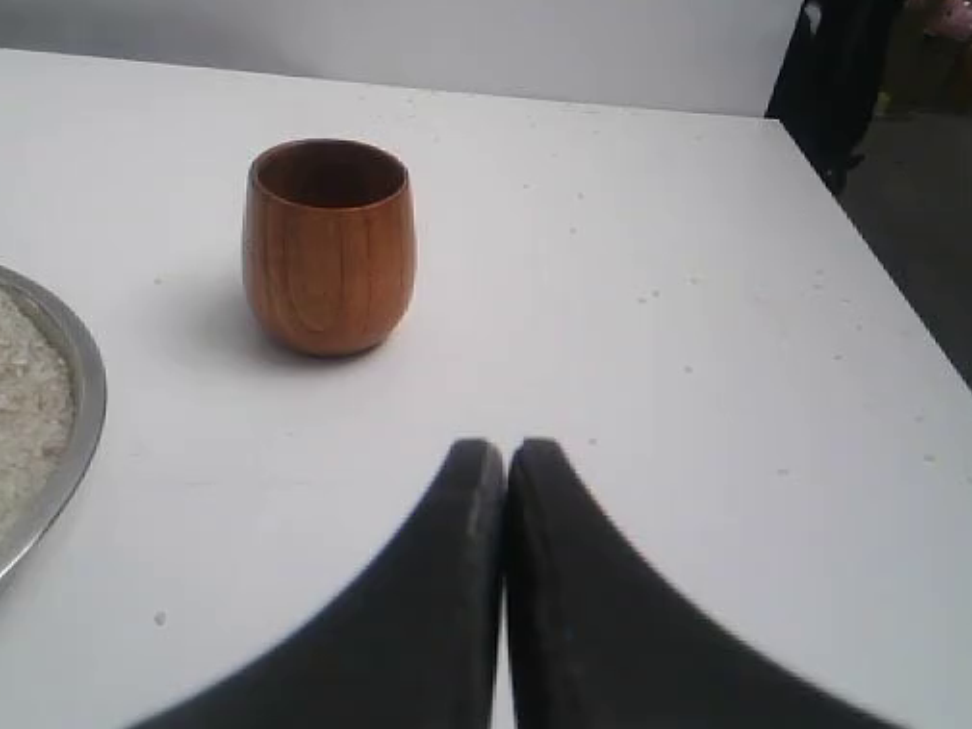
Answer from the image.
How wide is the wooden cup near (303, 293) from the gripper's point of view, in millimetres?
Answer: 72
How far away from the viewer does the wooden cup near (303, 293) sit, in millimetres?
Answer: 387
